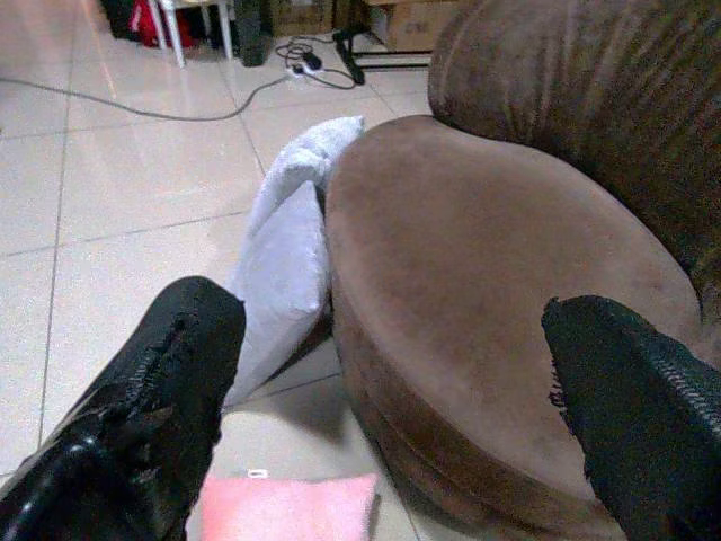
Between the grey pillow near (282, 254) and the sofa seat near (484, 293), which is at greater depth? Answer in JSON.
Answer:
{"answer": "grey pillow"}
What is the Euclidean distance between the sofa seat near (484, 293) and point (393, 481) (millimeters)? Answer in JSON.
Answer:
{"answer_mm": 423}
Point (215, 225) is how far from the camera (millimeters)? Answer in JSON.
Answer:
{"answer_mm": 1231}
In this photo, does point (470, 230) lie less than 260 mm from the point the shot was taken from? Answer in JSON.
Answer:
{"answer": false}
